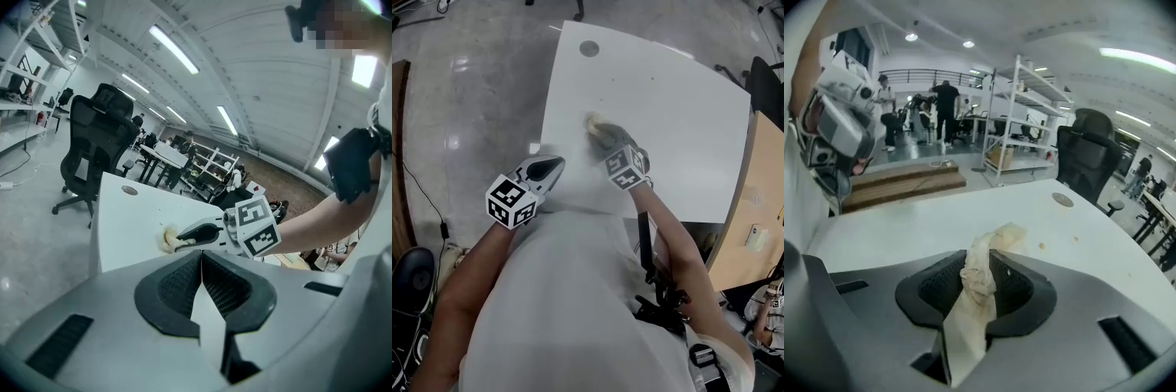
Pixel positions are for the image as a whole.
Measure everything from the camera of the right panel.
distance from camera to the white table at (910, 222): 6.1 inches
the point at (952, 245) distance from viewpoint: 5.3 inches
camera range to the point at (954, 210): 7.3 inches
the point at (952, 245)–the white table at (910, 222) distance: 2.9 inches
camera-to-point at (886, 187) distance: 52.7 inches
